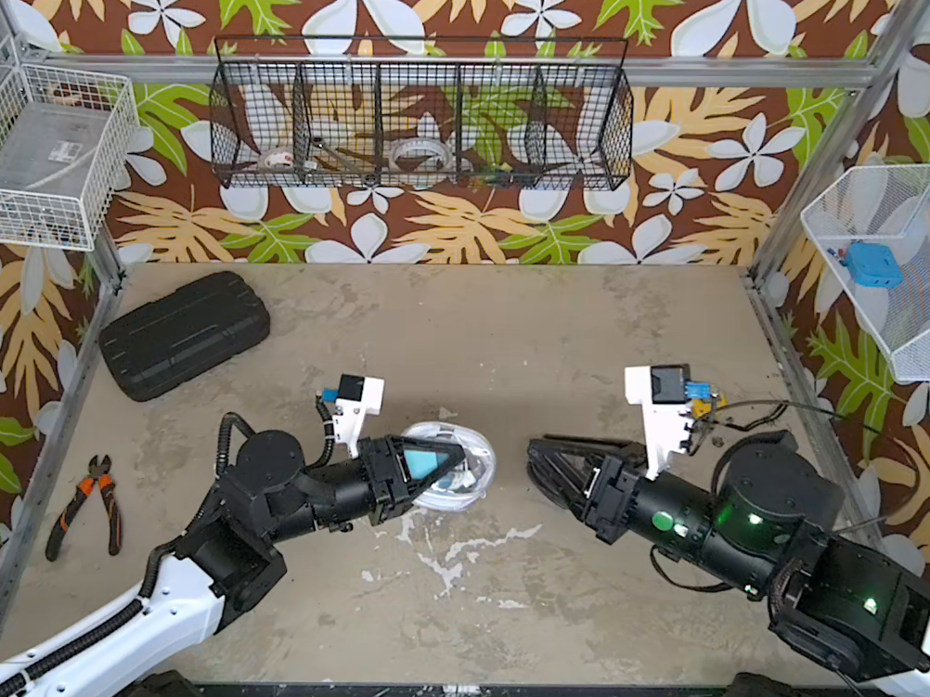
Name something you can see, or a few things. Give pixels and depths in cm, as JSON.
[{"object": "black hard plastic case", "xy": [145, 350], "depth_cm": 104.3}, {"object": "white wire basket", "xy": [30, 155], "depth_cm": 86.9}, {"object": "blue object in basket", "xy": [876, 264], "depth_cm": 87.0}, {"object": "aluminium frame post", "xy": [13, 36], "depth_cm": 90.5}, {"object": "orange black pliers", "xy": [98, 467], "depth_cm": 97.4}, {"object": "black wire basket", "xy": [523, 114], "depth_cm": 99.2}]
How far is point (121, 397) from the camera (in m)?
1.035
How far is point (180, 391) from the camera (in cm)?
106.9
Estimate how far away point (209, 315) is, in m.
1.091
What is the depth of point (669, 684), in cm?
81.4
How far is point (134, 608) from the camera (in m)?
0.519
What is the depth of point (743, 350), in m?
1.145
